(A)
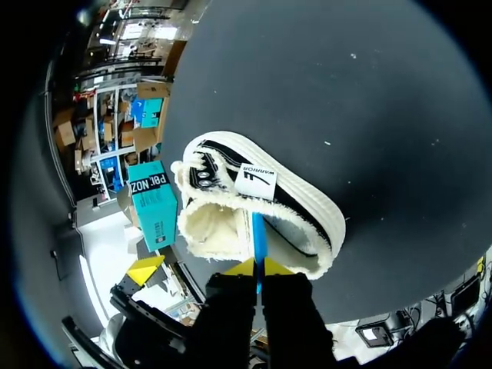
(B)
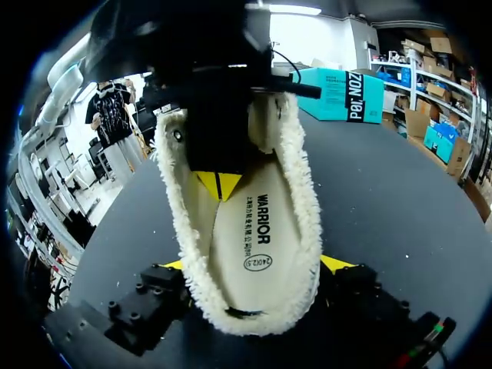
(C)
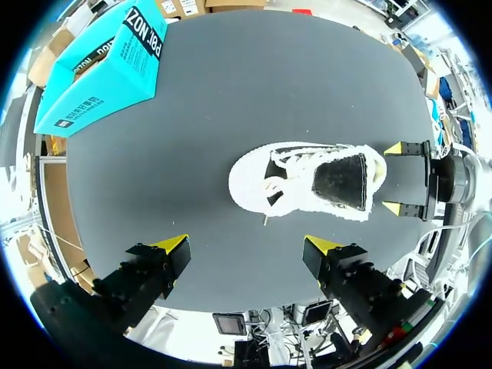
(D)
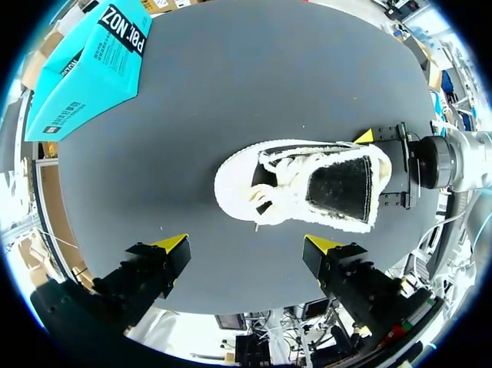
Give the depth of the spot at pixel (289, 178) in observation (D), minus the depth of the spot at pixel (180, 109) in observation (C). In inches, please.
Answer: -3.5
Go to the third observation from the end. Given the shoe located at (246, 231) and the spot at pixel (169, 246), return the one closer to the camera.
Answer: shoe located at (246, 231)
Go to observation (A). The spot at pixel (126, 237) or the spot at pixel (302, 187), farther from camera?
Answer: spot at pixel (126, 237)
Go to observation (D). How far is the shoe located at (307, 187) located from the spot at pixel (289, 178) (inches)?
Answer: 0.8
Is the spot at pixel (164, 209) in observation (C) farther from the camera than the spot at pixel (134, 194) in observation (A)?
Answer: No.
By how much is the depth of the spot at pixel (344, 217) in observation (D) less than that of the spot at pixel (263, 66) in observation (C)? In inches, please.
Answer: 4.2
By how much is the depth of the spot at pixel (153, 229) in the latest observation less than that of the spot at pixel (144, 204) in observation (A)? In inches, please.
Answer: 7.1
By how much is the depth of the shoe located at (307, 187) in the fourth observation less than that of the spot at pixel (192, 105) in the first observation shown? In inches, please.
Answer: 6.1
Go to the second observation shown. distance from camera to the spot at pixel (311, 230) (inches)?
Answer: 2.7
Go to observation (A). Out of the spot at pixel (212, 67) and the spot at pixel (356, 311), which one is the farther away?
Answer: spot at pixel (212, 67)
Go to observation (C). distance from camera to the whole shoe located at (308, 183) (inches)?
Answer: 6.6
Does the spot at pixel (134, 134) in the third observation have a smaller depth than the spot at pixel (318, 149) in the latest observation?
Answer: No.
